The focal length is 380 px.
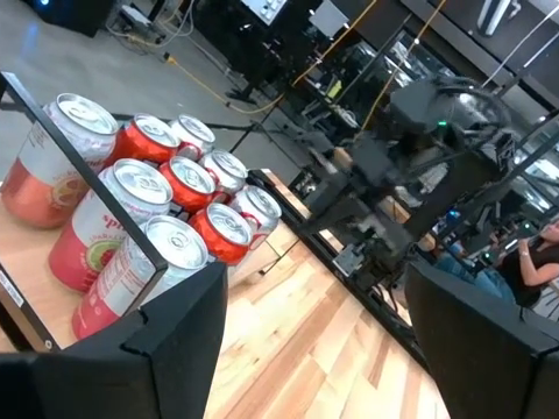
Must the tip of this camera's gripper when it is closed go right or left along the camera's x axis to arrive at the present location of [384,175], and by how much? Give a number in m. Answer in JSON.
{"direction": "right", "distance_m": 0.116}

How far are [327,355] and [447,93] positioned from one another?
1.475ft

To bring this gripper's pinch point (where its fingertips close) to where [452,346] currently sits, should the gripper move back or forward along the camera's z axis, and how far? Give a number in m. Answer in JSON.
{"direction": "back", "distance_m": 0.027}

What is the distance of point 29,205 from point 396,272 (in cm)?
74.3

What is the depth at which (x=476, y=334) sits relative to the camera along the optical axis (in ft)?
0.24

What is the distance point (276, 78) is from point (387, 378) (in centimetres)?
393.6

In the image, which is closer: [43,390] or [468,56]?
[43,390]

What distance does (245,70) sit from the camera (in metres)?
4.29

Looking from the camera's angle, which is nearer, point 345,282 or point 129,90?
point 345,282

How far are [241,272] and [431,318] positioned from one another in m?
0.50

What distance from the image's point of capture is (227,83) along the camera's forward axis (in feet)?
14.59

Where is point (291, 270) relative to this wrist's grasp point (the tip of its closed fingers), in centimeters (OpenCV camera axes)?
(1.5, 10.7, 67.4)

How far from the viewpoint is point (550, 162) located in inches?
160.98

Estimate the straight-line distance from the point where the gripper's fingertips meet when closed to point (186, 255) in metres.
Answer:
0.21

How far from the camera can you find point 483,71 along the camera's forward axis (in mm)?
3861

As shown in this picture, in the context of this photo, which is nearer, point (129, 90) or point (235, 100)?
point (129, 90)

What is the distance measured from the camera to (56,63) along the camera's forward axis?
7.786 feet

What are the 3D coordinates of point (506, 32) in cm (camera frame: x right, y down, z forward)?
(226.6, -177.6, 373.4)

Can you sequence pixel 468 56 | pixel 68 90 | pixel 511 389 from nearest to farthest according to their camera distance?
pixel 511 389
pixel 68 90
pixel 468 56

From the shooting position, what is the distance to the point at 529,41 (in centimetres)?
369.3

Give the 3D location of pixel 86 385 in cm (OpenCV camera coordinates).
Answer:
(-2.2, 2.0, 4.3)

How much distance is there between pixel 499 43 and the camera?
3773 millimetres

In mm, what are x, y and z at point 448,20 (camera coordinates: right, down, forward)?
(1758, -1962, 3884)

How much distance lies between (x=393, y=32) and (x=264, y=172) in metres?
3.73

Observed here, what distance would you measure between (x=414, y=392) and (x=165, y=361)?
80.1 cm

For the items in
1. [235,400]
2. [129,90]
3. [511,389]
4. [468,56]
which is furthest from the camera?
[468,56]

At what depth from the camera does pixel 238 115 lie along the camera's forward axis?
4021 mm
